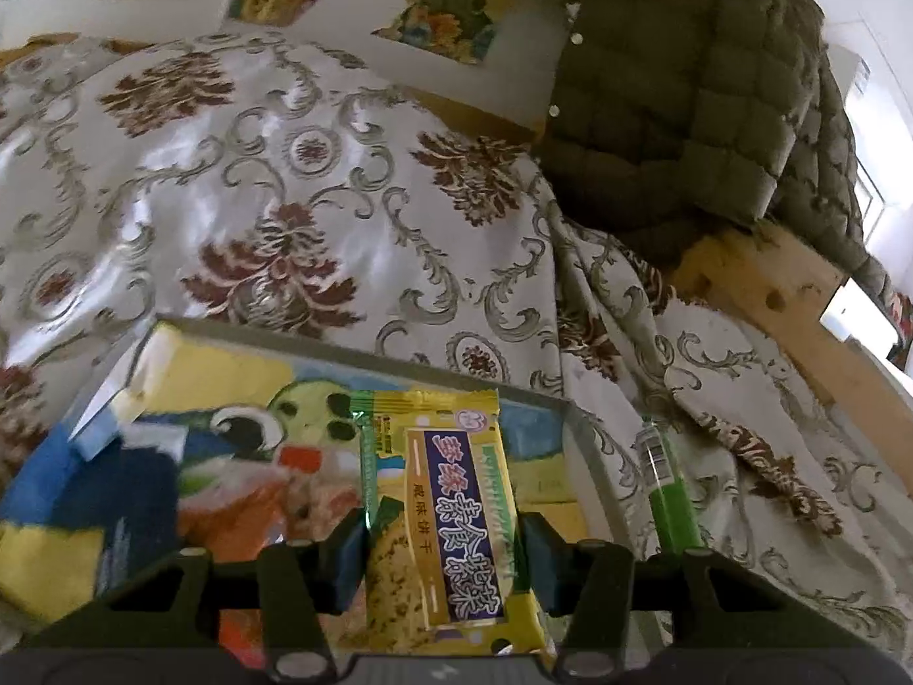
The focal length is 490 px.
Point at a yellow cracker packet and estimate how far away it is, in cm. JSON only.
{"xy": [445, 582], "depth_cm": 12.9}
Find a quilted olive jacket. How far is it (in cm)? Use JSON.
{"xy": [697, 106], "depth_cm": 52.0}
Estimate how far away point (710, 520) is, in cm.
32.6
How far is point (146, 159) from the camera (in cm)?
35.5
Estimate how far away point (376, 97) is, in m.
0.533
